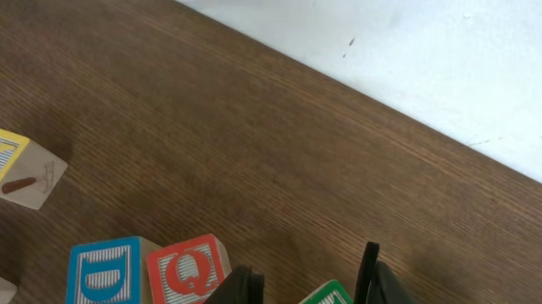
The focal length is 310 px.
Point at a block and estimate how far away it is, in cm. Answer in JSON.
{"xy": [28, 169], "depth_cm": 15.6}
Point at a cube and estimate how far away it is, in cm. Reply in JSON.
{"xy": [189, 266], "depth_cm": 13.2}
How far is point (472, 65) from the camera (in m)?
0.161
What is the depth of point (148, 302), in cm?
13.1
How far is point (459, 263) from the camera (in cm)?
16.6
